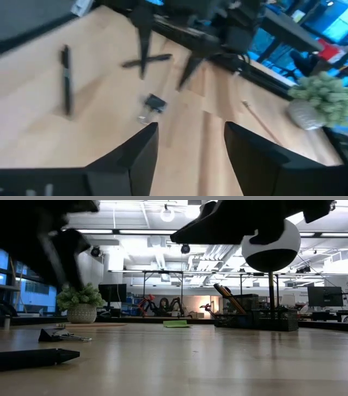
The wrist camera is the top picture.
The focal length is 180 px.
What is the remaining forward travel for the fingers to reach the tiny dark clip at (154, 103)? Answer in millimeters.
176 mm more.
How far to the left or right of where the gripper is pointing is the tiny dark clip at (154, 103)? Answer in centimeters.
Probably 5.0 cm left.
